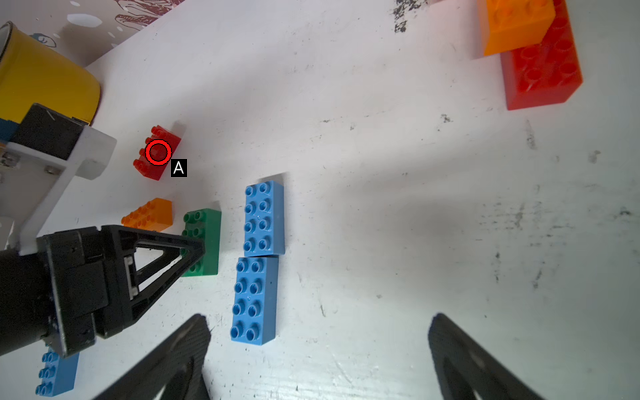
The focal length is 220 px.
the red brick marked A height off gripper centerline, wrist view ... up: 0.004 m
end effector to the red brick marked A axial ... 0.227 m
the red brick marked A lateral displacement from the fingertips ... left: 0.216 m
